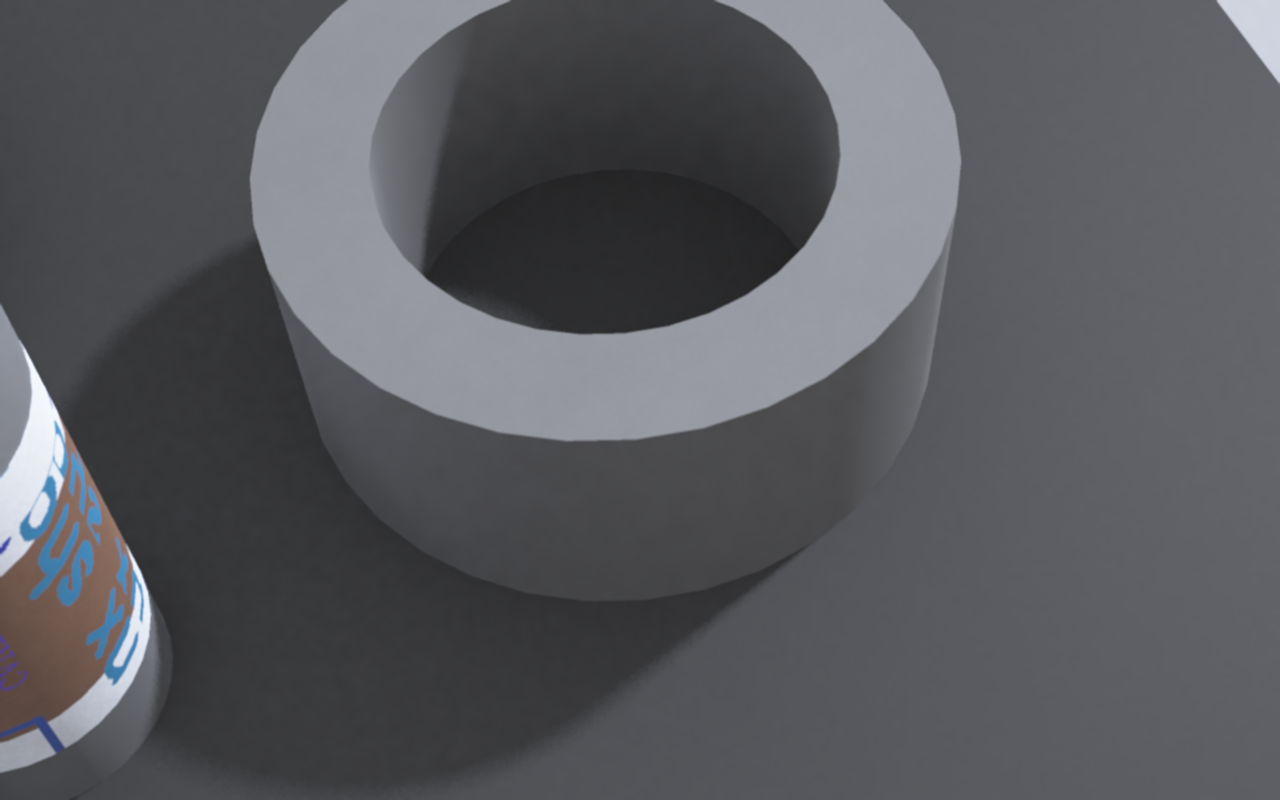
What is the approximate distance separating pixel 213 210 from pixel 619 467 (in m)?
0.125

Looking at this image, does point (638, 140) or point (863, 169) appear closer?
point (863, 169)

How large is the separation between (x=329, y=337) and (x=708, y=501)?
63 mm

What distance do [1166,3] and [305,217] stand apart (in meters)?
0.192

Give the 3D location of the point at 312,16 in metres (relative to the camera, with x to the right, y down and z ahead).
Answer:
(-0.069, -0.080, 0.385)

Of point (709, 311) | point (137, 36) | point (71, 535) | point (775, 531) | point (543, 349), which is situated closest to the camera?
point (71, 535)

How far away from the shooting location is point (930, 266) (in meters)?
0.281

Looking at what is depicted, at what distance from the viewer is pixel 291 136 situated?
0.300m

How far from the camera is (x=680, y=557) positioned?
29.4 cm

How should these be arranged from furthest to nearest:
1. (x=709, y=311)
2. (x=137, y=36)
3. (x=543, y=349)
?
(x=137, y=36) → (x=709, y=311) → (x=543, y=349)

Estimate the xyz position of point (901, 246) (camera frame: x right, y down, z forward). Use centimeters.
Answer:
(4.0, -2.4, 28.3)

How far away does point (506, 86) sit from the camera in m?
0.332

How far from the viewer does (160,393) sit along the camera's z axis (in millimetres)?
331

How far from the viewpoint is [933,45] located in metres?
0.374

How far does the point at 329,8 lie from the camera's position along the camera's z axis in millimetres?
386

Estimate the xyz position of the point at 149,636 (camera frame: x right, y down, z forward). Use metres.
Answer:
(-0.076, 0.037, 0.287)

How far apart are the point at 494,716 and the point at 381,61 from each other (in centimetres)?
11.0

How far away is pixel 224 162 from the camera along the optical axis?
36.2cm

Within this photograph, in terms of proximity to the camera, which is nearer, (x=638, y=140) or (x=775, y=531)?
(x=775, y=531)

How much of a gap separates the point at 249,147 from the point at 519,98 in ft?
0.205

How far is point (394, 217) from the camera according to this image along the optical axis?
1.047 feet

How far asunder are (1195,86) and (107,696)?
236mm
